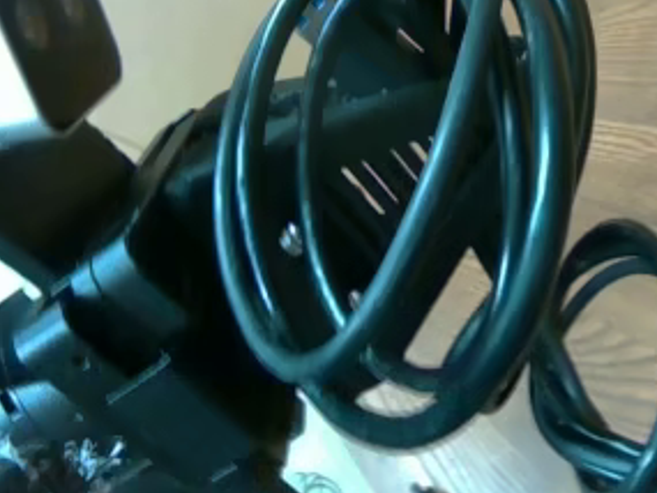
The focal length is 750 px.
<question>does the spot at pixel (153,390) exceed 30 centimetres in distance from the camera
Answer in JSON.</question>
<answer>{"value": false}</answer>
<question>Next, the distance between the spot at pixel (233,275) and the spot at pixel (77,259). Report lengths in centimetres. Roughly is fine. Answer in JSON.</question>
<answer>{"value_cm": 4}</answer>
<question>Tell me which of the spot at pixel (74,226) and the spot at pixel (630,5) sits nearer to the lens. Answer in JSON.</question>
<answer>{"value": "spot at pixel (74,226)"}</answer>
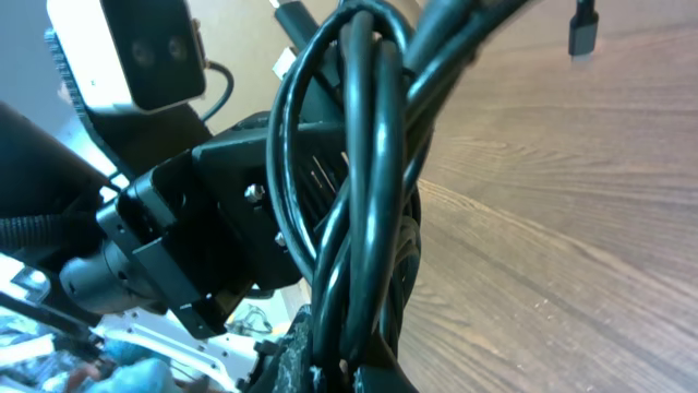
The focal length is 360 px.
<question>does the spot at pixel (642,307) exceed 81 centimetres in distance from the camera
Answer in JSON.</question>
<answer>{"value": false}</answer>
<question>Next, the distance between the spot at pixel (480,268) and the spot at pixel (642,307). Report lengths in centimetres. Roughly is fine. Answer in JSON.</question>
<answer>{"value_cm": 19}</answer>
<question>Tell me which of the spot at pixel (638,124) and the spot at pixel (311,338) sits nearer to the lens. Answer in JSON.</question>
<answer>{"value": "spot at pixel (311,338)"}</answer>
